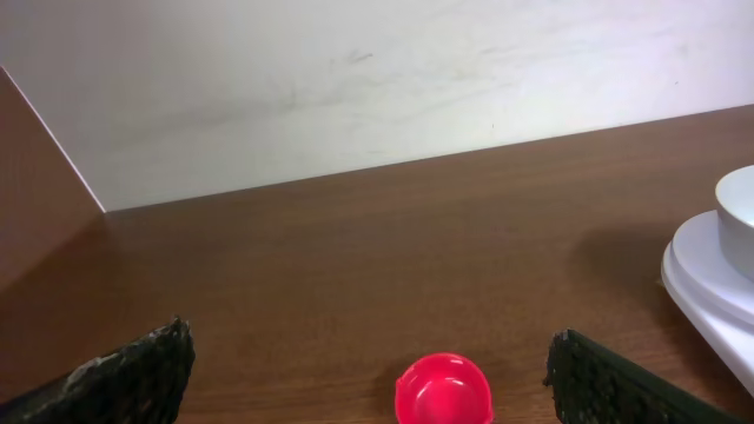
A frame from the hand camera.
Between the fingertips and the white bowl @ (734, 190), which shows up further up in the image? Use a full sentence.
The white bowl @ (734, 190) is further up in the image.
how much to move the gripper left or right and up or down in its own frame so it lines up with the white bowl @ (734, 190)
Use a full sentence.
The in-plane displacement from the gripper axis to the white bowl @ (734, 190) amounts to 0.25 meters right and 0.03 meters down.
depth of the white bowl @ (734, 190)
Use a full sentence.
The white bowl @ (734, 190) has a depth from the camera of 0.27 meters.
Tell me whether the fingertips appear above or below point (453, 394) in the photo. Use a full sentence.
In the photo, the fingertips are above point (453, 394).
